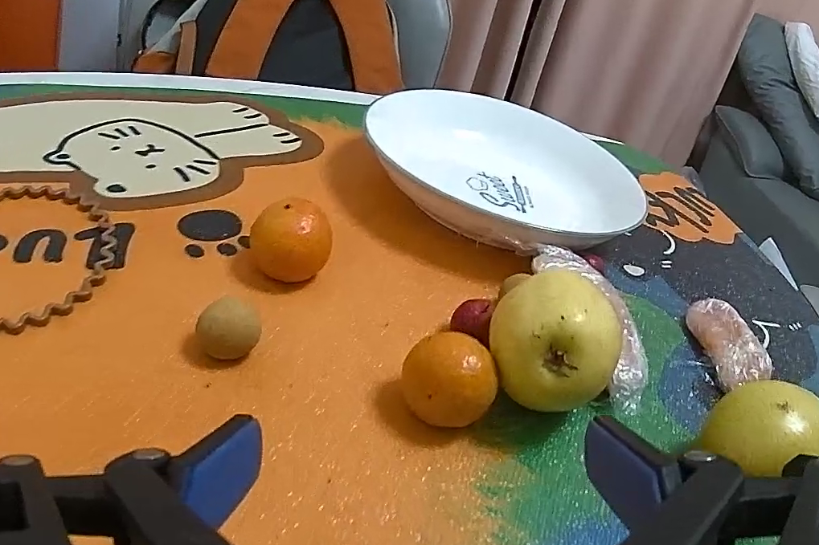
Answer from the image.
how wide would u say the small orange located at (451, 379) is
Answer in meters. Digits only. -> 0.039
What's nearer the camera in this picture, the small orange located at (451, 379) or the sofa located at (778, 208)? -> small orange
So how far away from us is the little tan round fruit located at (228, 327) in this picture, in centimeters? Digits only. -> 23.8
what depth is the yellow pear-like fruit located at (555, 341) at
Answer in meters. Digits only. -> 0.229
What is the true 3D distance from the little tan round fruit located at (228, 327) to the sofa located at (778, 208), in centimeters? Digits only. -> 187.4
